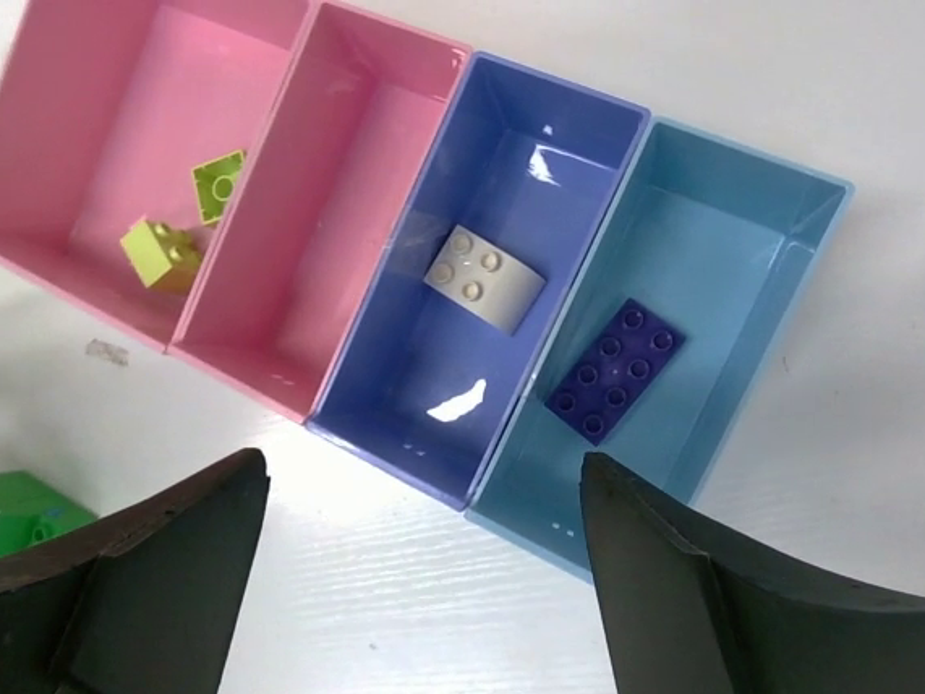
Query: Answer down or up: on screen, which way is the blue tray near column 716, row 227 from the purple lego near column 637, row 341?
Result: up
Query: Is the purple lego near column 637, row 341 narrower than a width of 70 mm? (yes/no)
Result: yes
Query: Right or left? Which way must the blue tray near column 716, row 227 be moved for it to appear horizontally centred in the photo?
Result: left
